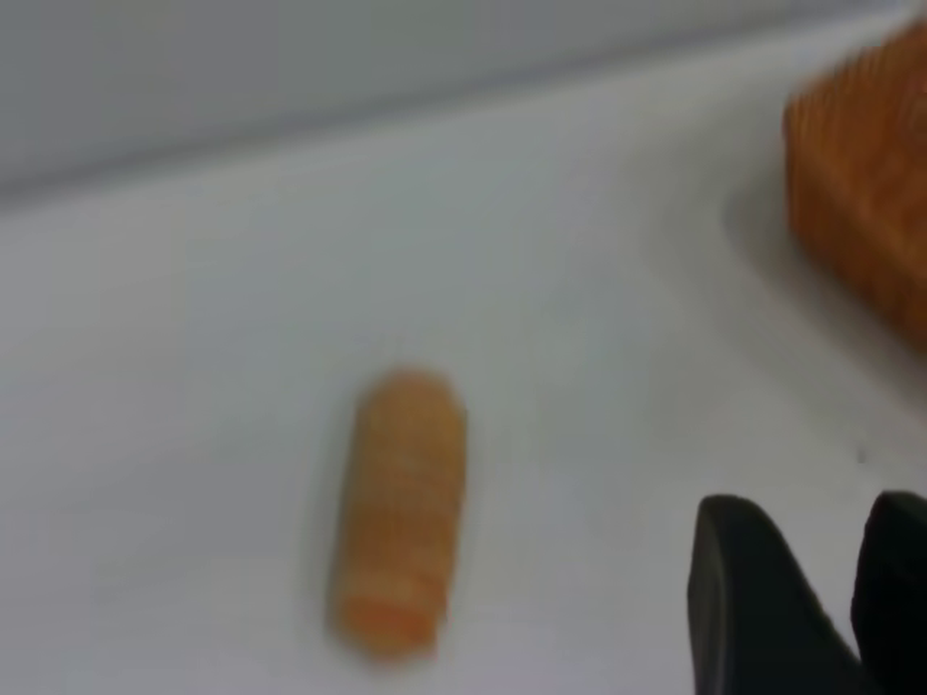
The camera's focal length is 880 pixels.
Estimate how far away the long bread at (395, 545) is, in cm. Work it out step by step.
Actual size ≈ 15.2 cm
Edge pixels: (380, 659), (420, 371)
Size in the image = √((420 - 380)² + (659 - 371)²) = 291 px
Depth = focal length · actual size / size in the image = 880 · 15.2 / 291 = 46.0 cm
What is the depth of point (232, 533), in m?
0.462
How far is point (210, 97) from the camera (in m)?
0.593
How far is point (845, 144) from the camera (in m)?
0.586
